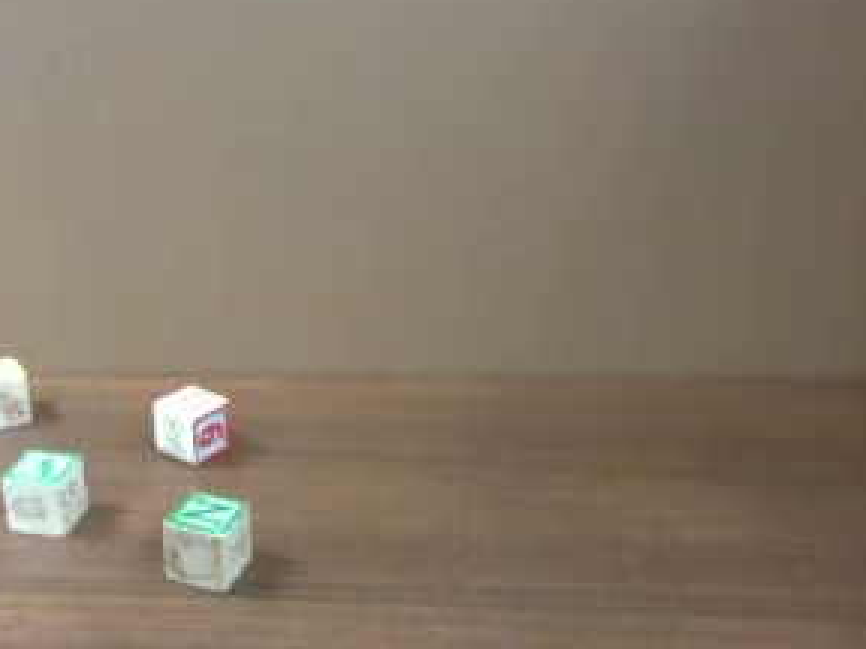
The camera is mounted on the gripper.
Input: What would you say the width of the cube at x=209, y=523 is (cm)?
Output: 3.8cm
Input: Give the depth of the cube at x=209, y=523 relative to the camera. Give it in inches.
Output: 16.7in
